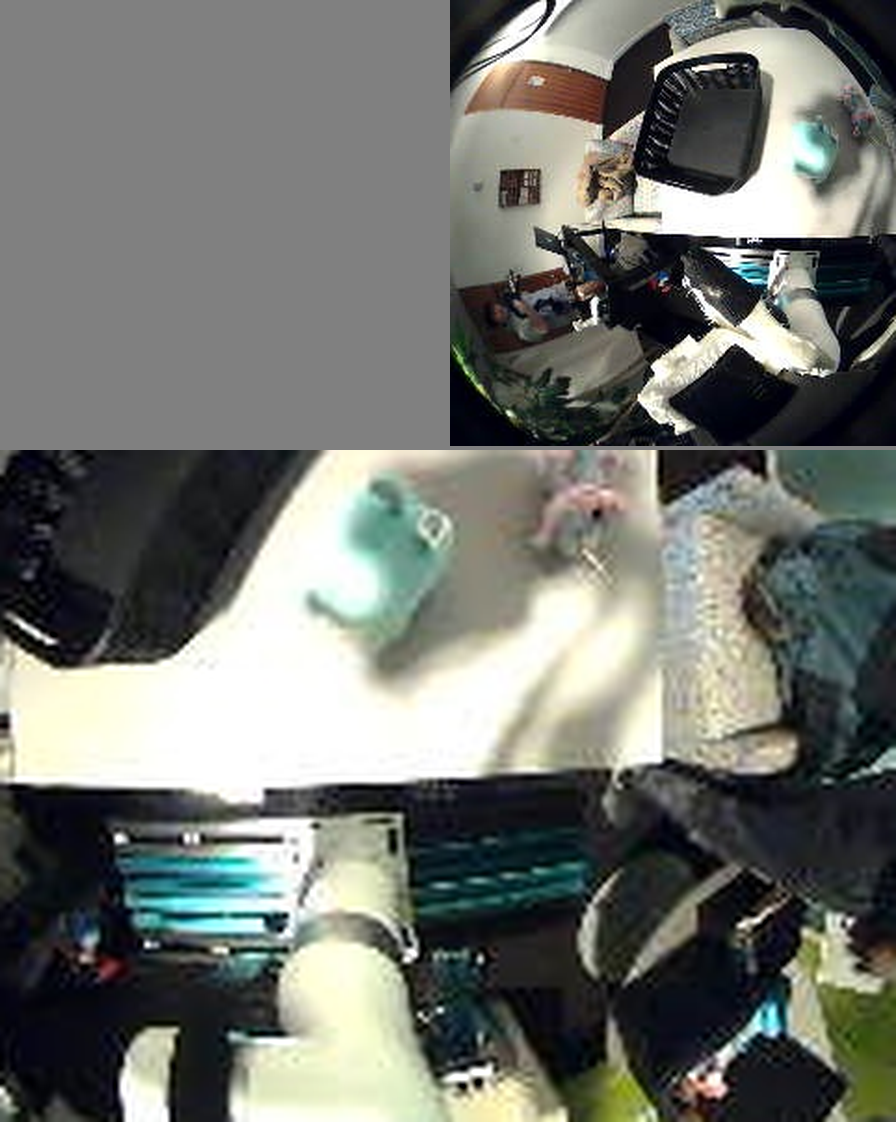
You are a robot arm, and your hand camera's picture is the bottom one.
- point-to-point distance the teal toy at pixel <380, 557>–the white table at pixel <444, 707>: 15.6cm
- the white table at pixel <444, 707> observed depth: 36.8cm
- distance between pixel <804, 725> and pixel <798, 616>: 32.3cm
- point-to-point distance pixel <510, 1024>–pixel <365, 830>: 109.7cm
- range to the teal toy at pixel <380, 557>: 25.5cm
